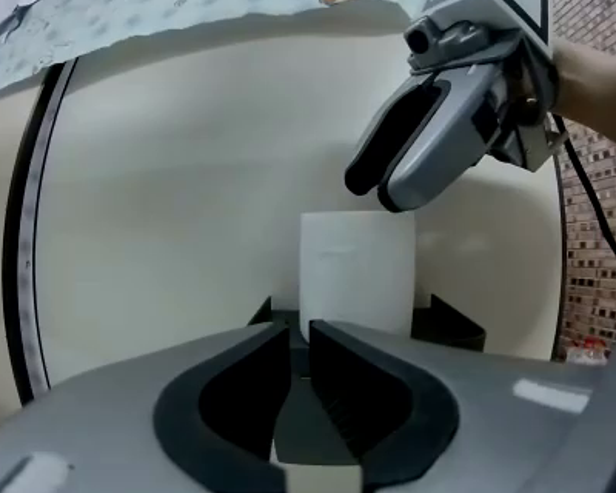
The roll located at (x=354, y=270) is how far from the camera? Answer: Its depth is about 6.2 in.
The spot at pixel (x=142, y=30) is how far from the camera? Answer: Its depth is about 8.6 in.
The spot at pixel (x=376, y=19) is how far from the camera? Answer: Its depth is about 9.2 in.
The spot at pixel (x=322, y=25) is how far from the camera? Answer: Its depth is about 9.5 in.
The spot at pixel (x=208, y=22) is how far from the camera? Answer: Its depth is about 8.7 in.
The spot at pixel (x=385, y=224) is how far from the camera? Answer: Its depth is about 6.2 in.
